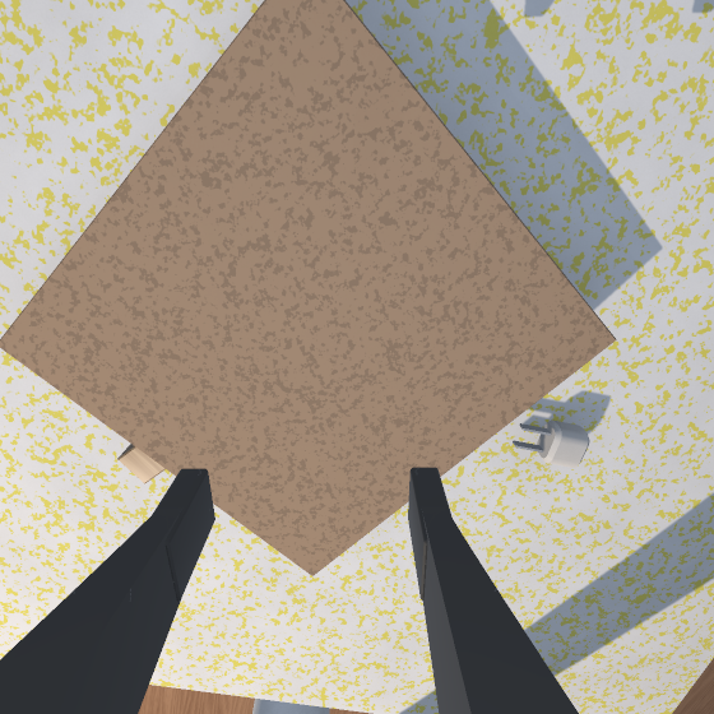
Are my fingertips within 10 in of the plug?
Answer:
Yes.
Is the box at x=306, y=291 still farther away than 8 in along the line the tool tip is pointing?
Answer:
No.
does the gripper's pointing line pass within 1 in of the box at x=306, y=291
Answer:
No.
Can you tell me how I should move the hand, sideways, vertically and forward or back, to get to point x=3, y=548?
Answer:
Shift 9.5 in to the left, 6.1 in down and 5.2 in forward.
What's the distance from my viewpoint to point x=704, y=361?
Answer:
The camera is 10.6 in from point x=704, y=361.
Tell me the sideways offset of point x=704, y=361 relative to the end effector.
Answer:
About 9.0 in to the right, I think.
